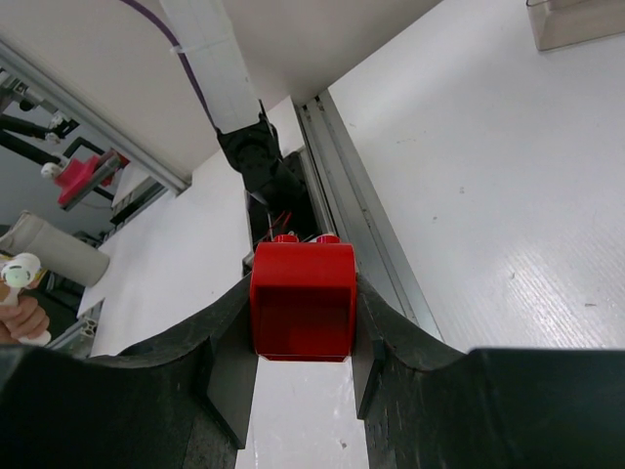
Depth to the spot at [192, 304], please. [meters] 0.570
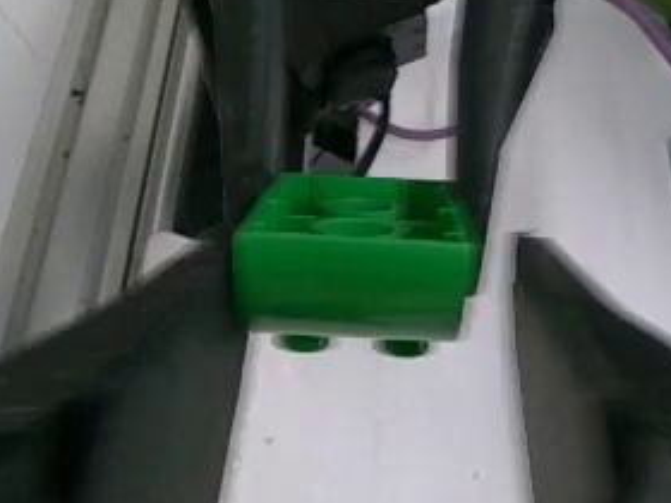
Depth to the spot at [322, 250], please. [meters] 0.131
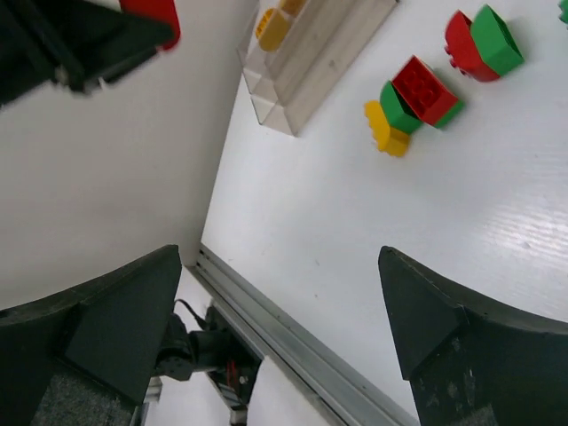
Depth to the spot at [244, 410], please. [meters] 0.518
